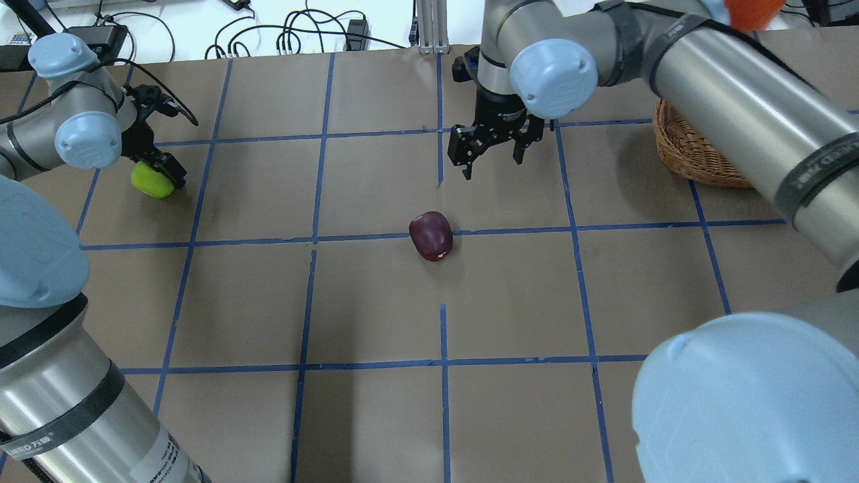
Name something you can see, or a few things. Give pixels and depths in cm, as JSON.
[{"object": "aluminium frame post", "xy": [431, 15], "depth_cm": 97.5}]
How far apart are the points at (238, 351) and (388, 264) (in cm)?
29.9
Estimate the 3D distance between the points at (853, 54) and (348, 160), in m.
1.099
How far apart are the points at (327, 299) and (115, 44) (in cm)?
97.5
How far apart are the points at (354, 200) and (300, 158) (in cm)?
16.2
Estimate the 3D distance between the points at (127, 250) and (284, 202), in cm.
30.9
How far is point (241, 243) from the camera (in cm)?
90.2
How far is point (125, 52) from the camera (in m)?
1.232
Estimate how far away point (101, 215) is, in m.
0.944
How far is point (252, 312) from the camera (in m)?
0.838
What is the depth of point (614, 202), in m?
0.893
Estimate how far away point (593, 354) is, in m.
0.775
